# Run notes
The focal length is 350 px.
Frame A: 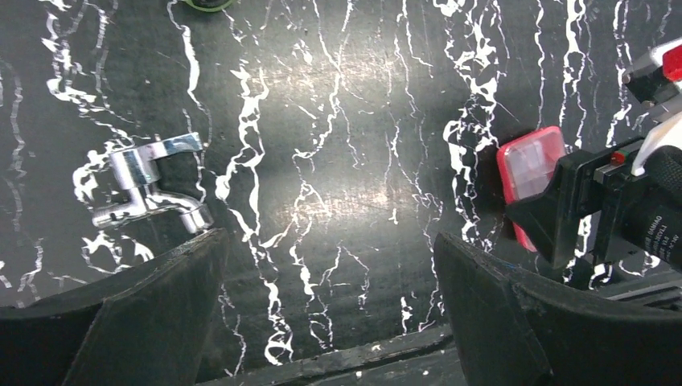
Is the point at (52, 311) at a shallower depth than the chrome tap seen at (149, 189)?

yes

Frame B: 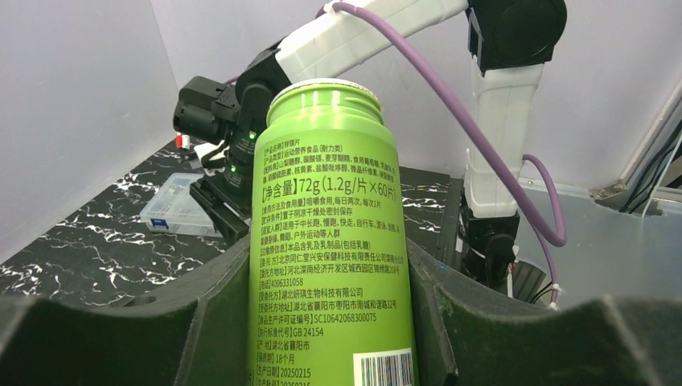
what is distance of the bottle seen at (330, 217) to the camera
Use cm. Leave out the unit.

9.0

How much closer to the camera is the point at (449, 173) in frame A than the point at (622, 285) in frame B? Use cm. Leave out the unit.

18.3

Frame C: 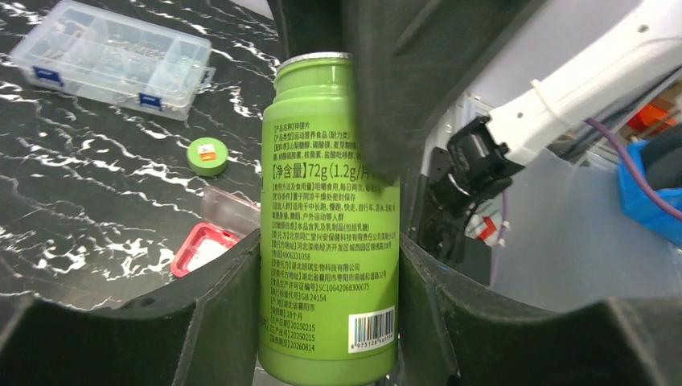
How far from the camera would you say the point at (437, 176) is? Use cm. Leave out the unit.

54.0

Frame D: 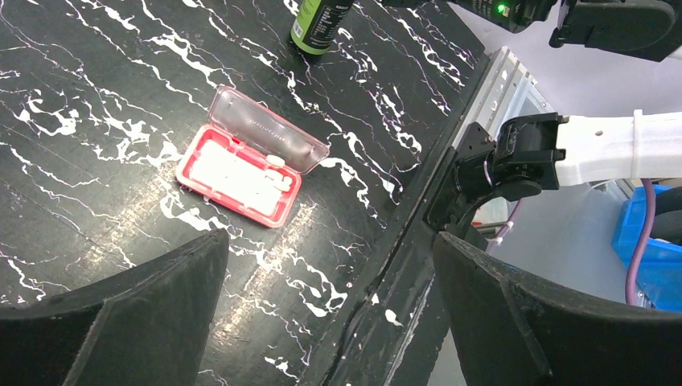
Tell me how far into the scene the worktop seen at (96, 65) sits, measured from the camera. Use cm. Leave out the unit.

32.1

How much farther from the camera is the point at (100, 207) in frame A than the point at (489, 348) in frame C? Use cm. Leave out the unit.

22.6

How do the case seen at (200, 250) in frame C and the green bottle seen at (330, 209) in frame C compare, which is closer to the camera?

green bottle

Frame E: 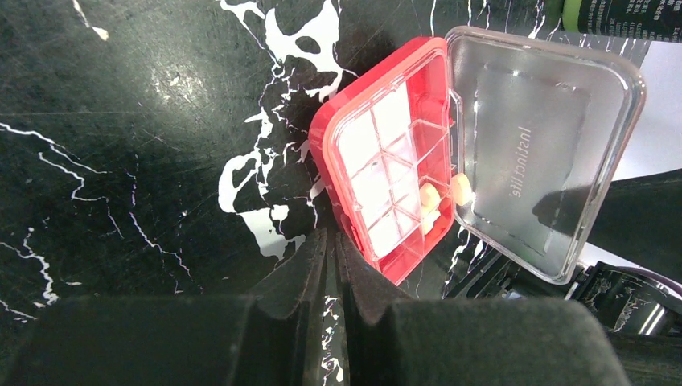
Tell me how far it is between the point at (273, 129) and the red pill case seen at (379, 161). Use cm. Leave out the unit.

5.4

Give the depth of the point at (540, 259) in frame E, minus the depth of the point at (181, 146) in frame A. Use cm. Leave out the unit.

-11.1

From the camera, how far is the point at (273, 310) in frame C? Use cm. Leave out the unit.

10.7

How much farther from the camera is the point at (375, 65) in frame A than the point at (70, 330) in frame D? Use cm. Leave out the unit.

24.3

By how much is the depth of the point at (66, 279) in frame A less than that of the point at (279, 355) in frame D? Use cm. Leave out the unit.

6.0

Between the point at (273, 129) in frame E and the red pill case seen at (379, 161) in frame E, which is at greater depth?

red pill case seen at (379, 161) in frame E

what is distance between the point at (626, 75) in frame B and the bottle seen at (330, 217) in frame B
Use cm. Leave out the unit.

71.0

